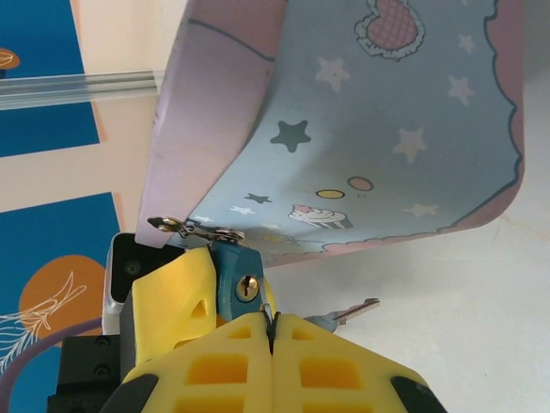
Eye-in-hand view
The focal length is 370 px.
less depth (the padlock at (241, 286) vs the key at (351, 311)): the padlock
the spot at (300, 374) observed depth: 0.067 meters
deeper of the spot at (272, 269) and the spot at (25, 402): the spot at (25, 402)
estimated depth of the spot at (394, 278): 0.208 meters
